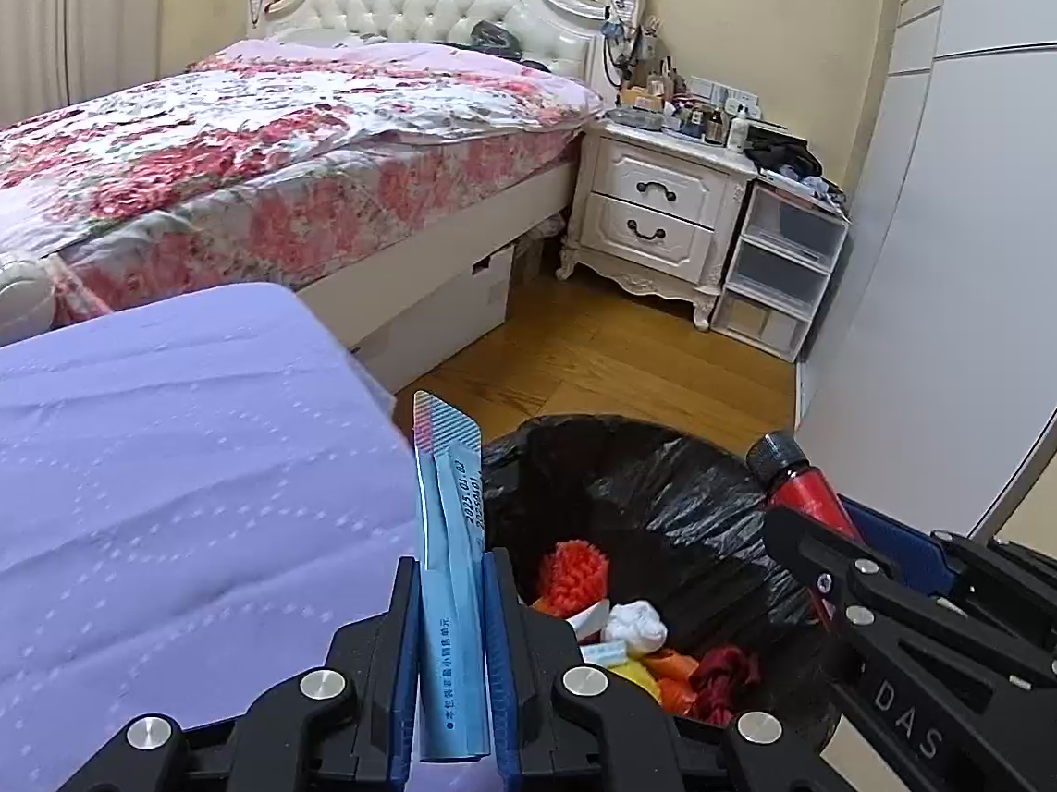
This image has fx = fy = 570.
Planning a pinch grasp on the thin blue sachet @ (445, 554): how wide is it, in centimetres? About 1.3 centimetres
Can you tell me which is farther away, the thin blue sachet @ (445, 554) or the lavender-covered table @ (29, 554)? The lavender-covered table
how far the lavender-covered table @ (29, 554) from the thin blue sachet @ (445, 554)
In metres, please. About 0.187 metres
